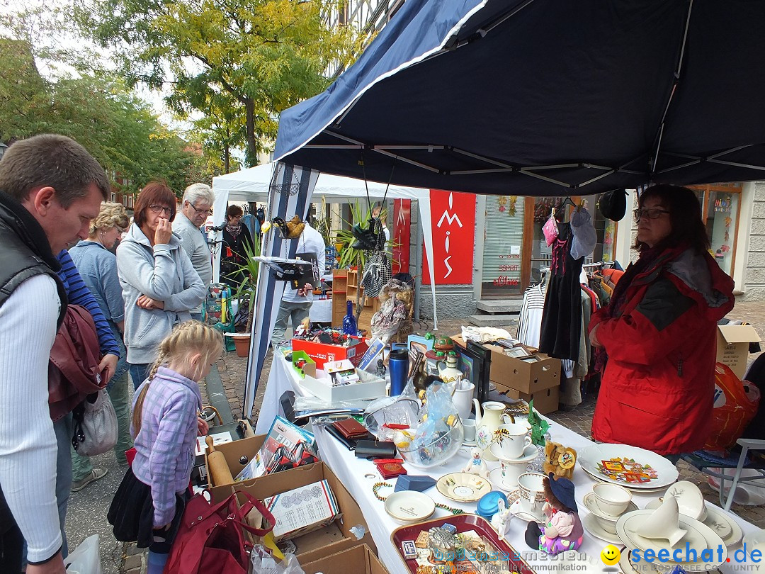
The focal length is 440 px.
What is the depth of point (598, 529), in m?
1.259
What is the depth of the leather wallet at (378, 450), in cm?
178.0
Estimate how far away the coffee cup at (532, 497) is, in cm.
134.3
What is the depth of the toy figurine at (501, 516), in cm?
129.3
